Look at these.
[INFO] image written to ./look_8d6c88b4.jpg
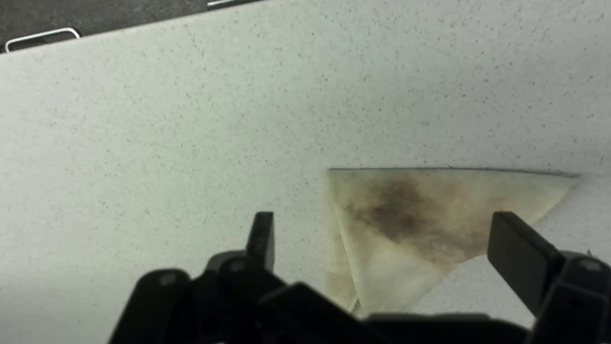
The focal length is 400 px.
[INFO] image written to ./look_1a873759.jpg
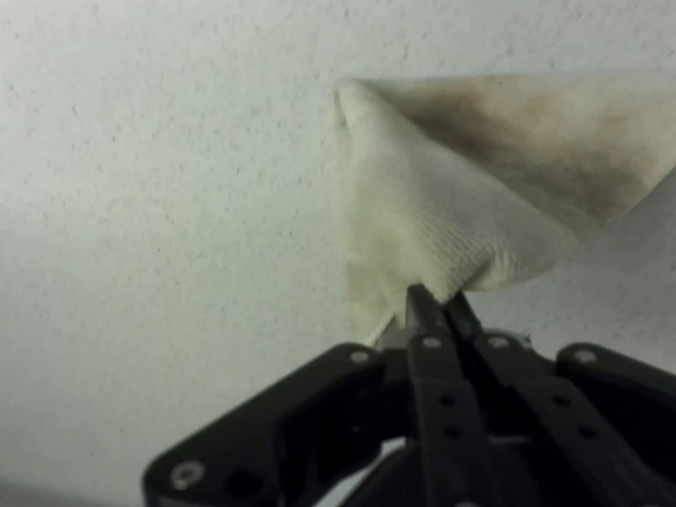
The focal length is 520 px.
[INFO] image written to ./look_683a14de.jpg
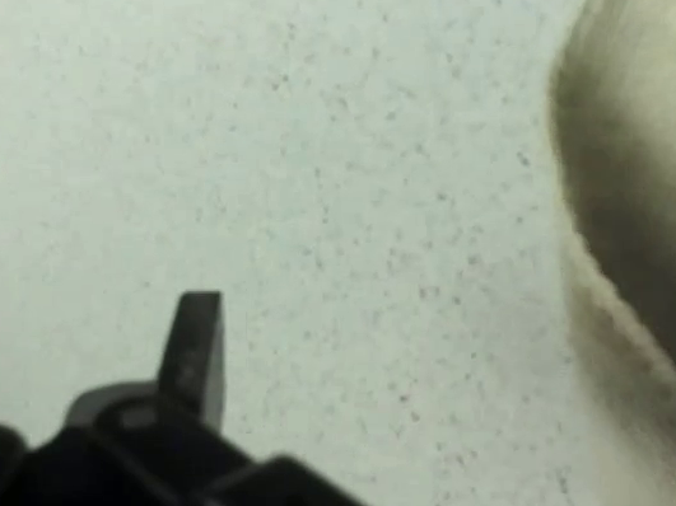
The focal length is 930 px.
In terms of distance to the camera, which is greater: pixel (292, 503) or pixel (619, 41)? Pixel (619, 41).
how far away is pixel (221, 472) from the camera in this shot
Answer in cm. 10.1 cm.
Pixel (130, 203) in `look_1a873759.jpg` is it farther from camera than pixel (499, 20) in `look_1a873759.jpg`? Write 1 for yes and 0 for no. 1
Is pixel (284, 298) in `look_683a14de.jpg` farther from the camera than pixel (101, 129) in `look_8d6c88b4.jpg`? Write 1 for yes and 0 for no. 0
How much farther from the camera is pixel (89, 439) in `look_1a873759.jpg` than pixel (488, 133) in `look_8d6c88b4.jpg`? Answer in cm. 17.8 cm.
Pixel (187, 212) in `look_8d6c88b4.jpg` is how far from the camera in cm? 41.4 cm.
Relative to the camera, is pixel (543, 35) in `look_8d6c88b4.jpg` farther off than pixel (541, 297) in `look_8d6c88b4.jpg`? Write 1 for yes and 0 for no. 1
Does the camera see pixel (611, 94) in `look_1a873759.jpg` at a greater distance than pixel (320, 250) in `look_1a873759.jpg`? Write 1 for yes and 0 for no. 0
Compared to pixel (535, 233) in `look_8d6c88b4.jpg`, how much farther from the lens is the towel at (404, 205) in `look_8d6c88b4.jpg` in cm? 21.1 cm.
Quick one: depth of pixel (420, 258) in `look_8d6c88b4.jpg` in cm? 38.0 cm.
